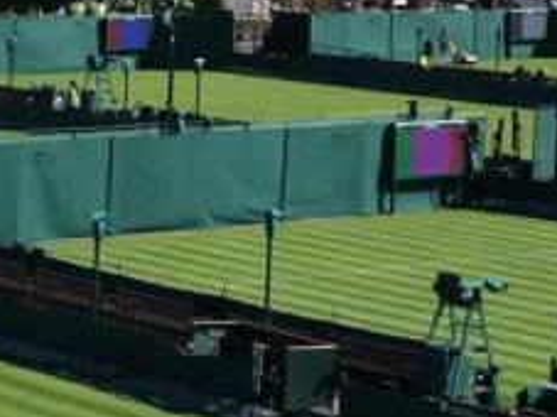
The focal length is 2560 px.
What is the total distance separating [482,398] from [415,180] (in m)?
25.3

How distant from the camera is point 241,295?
47.6 m

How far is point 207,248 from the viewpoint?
53118mm

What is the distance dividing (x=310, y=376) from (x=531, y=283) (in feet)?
47.1

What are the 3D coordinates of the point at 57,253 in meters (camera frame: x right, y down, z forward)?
(-4.44, 0.92, 51.45)

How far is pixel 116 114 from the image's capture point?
6597 centimetres

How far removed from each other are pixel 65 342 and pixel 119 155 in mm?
14433

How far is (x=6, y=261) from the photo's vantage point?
140 ft

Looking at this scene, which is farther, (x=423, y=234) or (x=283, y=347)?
(x=423, y=234)

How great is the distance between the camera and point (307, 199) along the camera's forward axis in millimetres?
58087

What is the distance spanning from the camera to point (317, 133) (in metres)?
57.9

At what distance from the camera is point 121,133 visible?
5430 cm

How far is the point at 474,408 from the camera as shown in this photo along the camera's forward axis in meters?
34.3

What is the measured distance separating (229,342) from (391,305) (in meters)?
9.10

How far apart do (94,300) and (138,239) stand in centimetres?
1346

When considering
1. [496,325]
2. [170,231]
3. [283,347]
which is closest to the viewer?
[283,347]

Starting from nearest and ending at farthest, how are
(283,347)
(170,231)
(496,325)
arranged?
(283,347) → (496,325) → (170,231)

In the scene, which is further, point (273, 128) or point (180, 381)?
point (273, 128)

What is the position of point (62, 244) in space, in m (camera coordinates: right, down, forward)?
(-4.43, 0.73, 52.59)

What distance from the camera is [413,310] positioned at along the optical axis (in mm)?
46738

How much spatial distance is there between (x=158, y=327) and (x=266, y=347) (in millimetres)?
2814

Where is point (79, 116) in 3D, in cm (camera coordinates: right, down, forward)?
(-522, -243, 6736)
